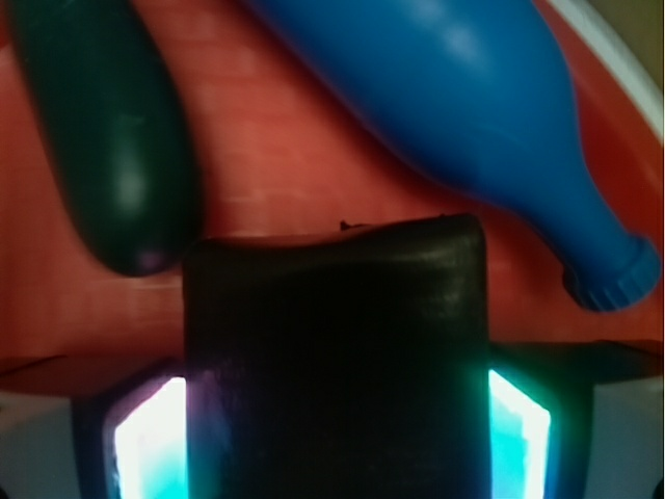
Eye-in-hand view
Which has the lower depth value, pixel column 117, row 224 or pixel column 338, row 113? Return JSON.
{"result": "pixel column 117, row 224"}
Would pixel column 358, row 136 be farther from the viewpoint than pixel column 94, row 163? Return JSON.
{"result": true}
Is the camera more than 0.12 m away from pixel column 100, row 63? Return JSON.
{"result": false}
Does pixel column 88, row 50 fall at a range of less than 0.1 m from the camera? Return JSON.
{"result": true}
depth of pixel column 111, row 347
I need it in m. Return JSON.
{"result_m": 0.078}
